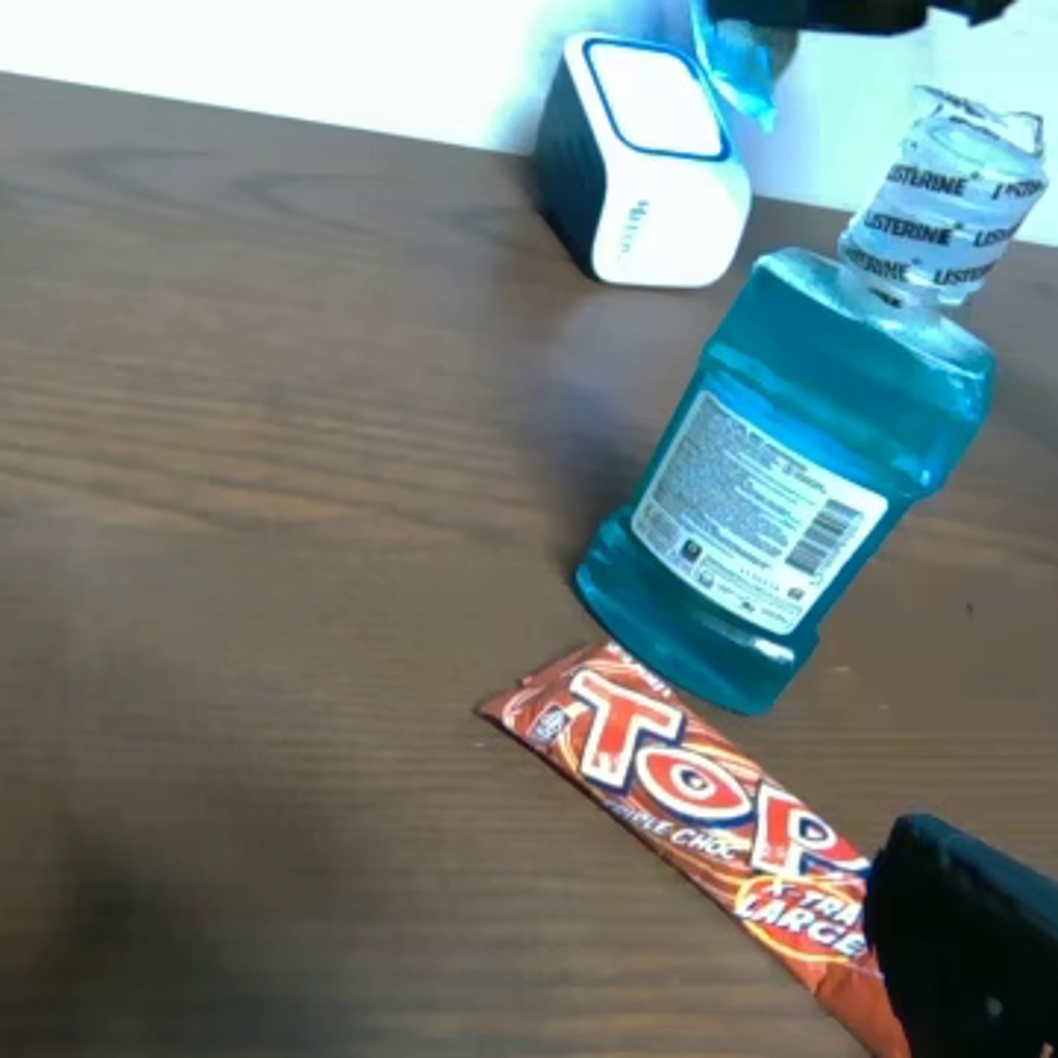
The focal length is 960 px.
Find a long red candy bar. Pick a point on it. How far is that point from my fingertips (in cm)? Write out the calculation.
Where the fingertips would meet: at (394, 869), depth: about 9.5 cm
Long red candy bar: at (595, 715), depth: about 28.3 cm
Forward = object depth - fingertip depth = 28.3 - 9.5 = 18.8 cm
Right of the fingertips: about 5.8 cm
Down from the fingertips: about 2.1 cm
Straight-line distance = sqrt(forward^2 + right^2 + down^2) = sqrt(18.8^2 + 5.8^2 + 2.1^2) = 19.8 cm
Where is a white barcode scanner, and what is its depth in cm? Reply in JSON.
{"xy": [642, 174], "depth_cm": 46.6}
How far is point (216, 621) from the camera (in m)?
0.292
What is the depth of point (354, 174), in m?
0.536
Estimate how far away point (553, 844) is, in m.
0.263
